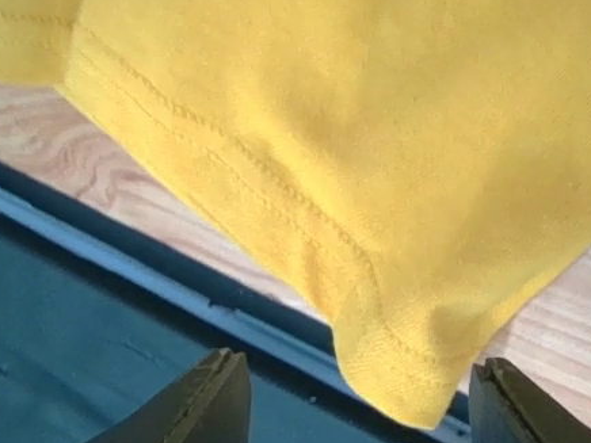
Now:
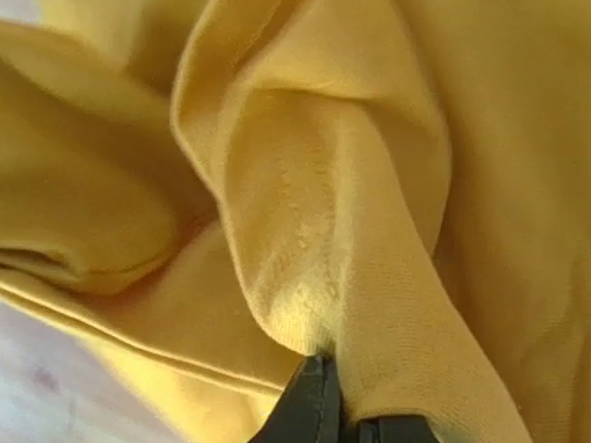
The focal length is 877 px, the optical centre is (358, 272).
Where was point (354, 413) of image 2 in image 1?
on the gripper
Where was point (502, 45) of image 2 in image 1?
out of view
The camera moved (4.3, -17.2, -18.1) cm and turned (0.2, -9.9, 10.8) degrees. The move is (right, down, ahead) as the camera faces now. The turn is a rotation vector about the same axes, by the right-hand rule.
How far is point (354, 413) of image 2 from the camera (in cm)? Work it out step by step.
In image 1: it moves with the camera, so can't triangulate
Estimated depth: about 11.5 cm
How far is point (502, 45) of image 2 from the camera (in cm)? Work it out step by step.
In image 1: out of view, so can't triangulate
Estimated depth: about 17.8 cm
